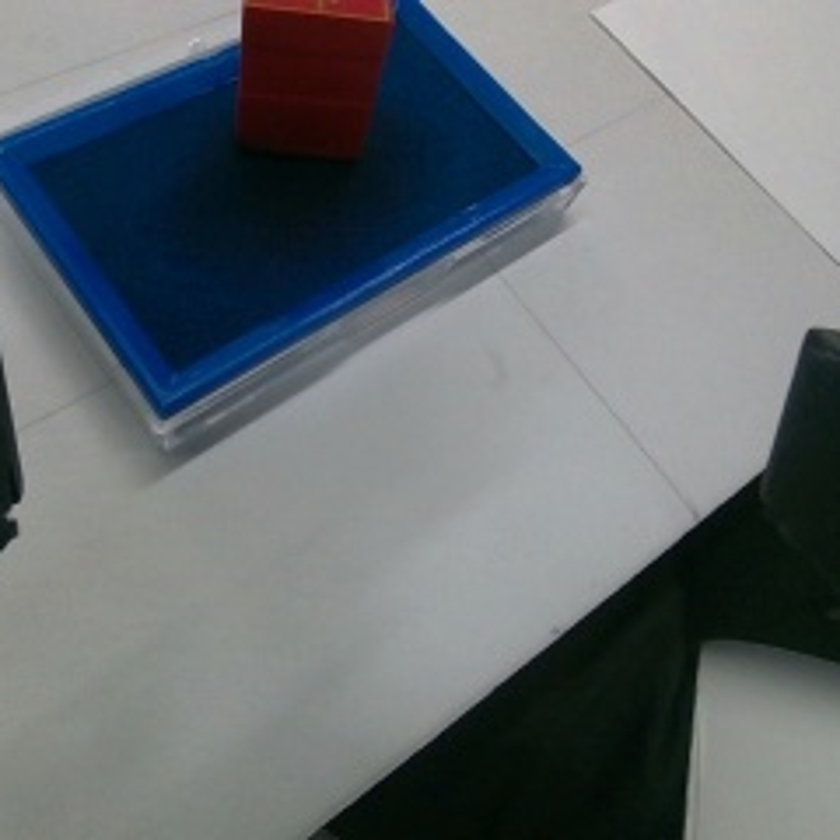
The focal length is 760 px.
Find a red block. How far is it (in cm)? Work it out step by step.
Pixel: (316, 68)
Endpoints: (239, 80), (379, 80)
Span in pixels = 379 − 239 = 140 px
True span ≈ 3.2 cm
Depth = focal length × true span ÷ span in pixels = 760 × 3.2 ÷ 140 = 17.4 cm
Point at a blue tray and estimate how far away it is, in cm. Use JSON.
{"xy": [274, 225], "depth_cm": 18.7}
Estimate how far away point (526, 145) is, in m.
0.208
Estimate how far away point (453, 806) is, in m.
0.155
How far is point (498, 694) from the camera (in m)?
0.165
